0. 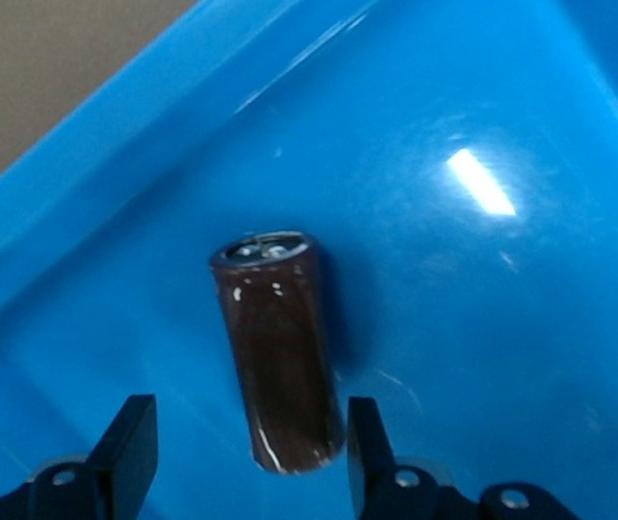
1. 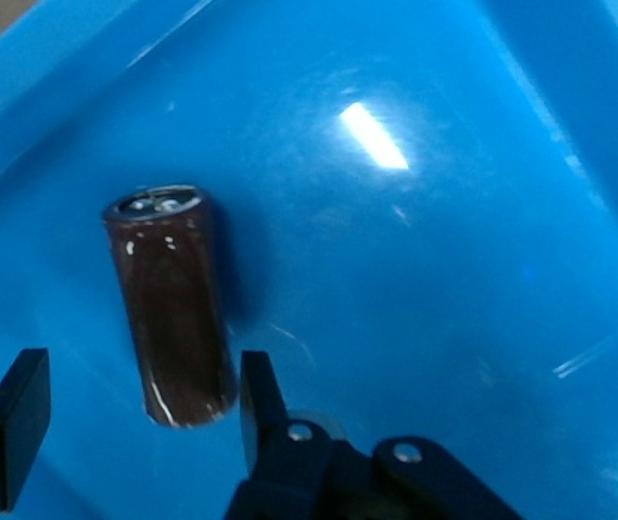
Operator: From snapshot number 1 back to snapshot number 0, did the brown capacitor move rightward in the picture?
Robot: Yes.
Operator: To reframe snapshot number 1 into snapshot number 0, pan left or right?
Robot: Left.
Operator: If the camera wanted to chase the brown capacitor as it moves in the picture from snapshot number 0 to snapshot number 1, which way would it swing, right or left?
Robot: Left.
